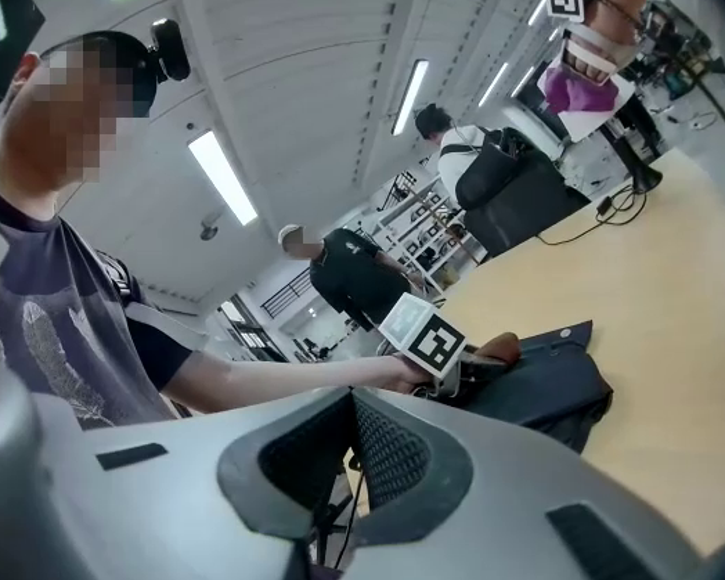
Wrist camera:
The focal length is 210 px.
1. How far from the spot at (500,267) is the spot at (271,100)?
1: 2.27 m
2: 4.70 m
1
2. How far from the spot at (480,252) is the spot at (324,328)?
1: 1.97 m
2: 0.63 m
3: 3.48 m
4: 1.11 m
3
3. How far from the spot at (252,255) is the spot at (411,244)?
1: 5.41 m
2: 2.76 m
2
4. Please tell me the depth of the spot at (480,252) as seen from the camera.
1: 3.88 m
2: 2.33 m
1
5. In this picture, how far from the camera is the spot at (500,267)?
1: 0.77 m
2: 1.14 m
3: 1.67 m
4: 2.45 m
1
